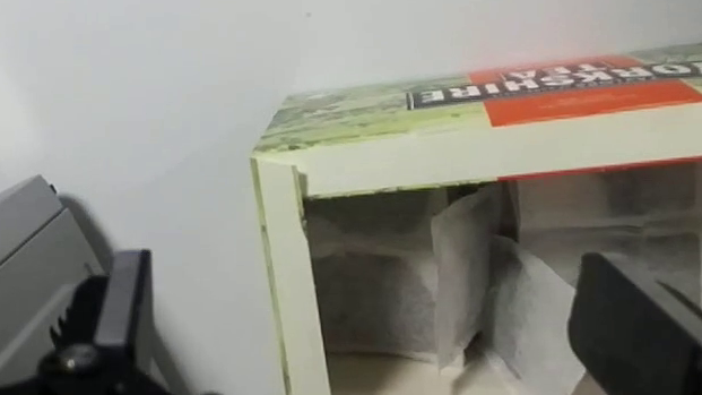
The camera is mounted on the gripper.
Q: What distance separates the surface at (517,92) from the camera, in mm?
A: 345 mm
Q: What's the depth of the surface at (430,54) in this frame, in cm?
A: 41.0 cm
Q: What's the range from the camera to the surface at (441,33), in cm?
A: 40.6 cm
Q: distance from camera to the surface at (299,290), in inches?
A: 13.0 in
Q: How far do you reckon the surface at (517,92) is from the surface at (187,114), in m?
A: 0.171 m
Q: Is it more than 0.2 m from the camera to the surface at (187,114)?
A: yes
